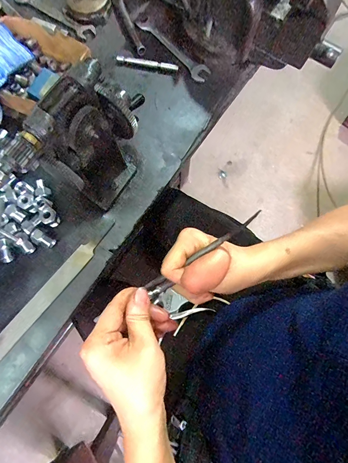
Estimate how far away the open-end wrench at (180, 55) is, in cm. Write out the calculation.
Opposite edges: (140, 20), (204, 81)
True size across the line of sight ≈ 15.6 cm
Size in pixels = √((204 − 140)² + (81 − 20)²) = 88 px
Focal length ≈ 290 px
Depth = focal length × true size ÷ size in pixels = 290 × 15.6 ÷ 88 = 51.4 cm
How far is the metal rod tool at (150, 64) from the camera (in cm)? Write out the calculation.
Opposite edges: (115, 58), (178, 69)
True size across the line of sight ≈ 11.0 cm
Size in pixels = √((178 − 115)² + (69 − 58)²) = 64 px
Depth = focal length × true size ÷ size in pixels = 290 × 11.0 ÷ 64 = 49.8 cm
